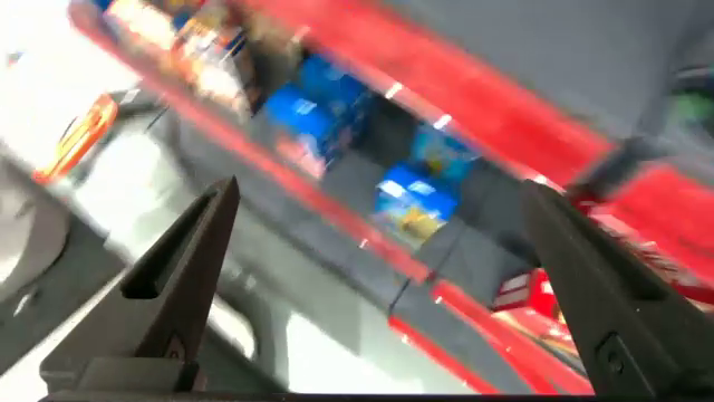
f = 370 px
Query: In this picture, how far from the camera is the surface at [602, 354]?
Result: Roughly 82 mm.
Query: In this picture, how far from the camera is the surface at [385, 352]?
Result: Roughly 970 mm.
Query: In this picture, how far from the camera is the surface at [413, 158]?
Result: Roughly 527 mm.
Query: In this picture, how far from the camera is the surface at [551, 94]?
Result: Roughly 187 mm.
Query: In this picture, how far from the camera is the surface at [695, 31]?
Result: Roughly 204 mm.
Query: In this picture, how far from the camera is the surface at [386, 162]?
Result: Roughly 568 mm.
